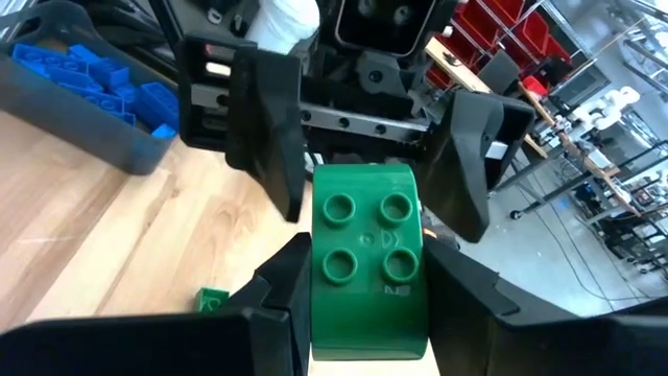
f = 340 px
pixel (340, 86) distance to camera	6.8 in
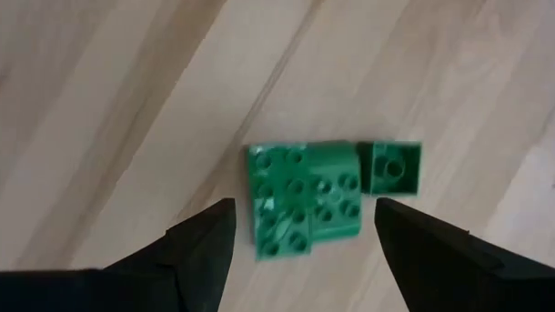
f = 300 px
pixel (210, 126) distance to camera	6.7 in
